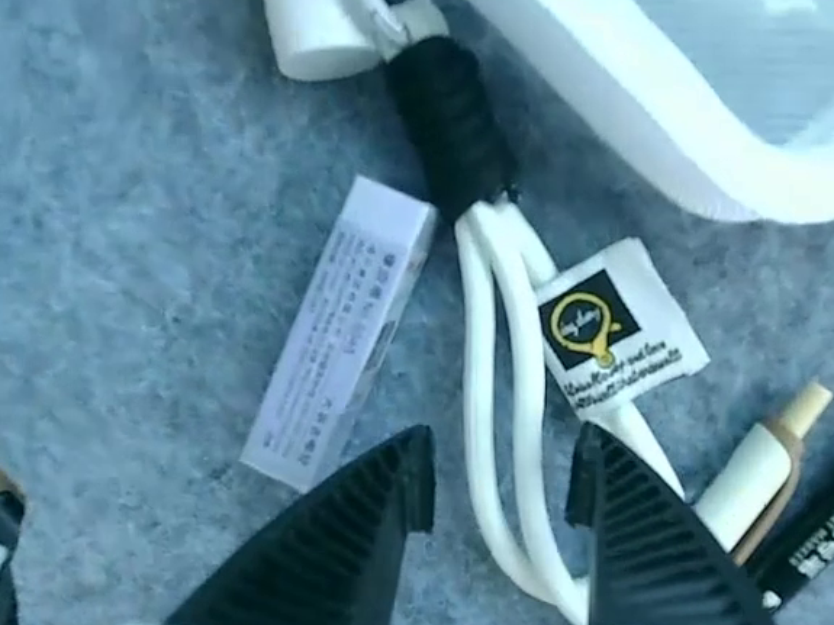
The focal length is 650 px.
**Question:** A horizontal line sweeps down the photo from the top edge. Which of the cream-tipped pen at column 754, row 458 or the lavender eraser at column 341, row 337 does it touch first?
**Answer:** the lavender eraser

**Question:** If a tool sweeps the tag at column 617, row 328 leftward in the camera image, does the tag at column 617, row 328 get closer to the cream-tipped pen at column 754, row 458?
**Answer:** no

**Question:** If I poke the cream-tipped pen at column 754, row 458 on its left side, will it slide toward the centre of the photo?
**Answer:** no

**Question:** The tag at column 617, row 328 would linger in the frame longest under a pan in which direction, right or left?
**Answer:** right

